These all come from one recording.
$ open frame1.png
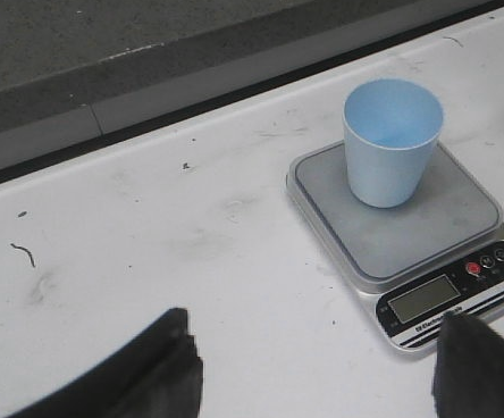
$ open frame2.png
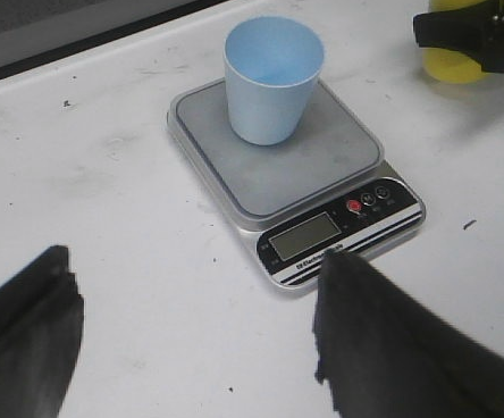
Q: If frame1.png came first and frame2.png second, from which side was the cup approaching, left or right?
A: Right.
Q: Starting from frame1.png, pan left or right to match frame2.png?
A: Right.
